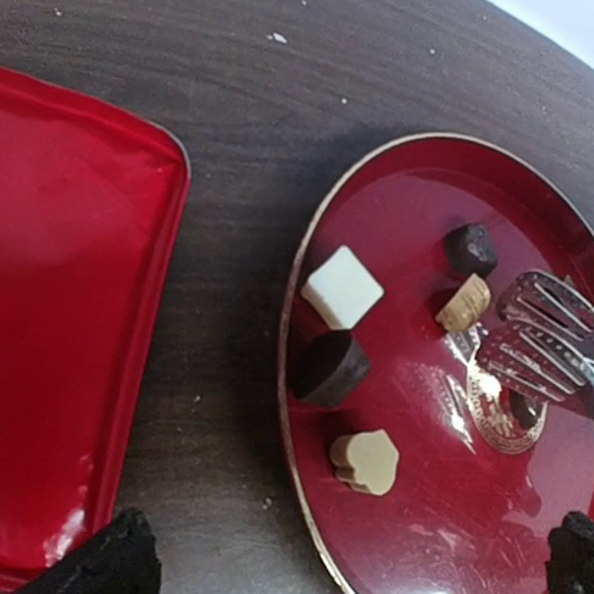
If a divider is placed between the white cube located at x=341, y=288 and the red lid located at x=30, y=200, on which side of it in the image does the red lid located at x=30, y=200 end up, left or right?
left
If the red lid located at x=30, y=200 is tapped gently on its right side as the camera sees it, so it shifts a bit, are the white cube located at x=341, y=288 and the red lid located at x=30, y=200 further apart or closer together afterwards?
further apart
